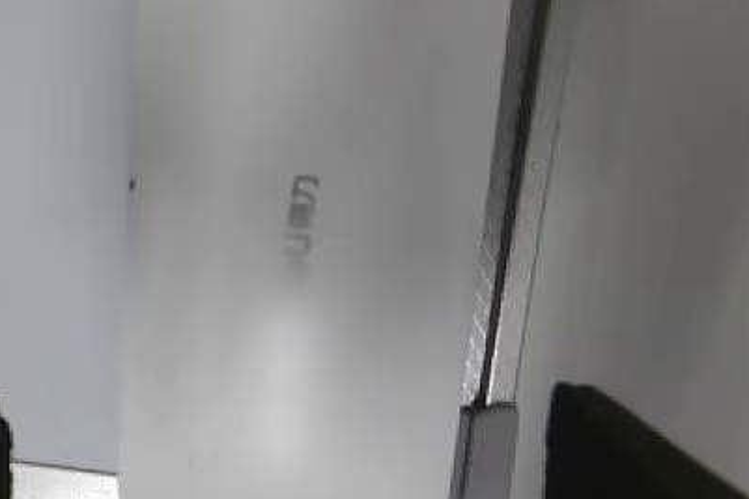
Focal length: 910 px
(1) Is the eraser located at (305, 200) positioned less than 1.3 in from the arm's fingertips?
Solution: No
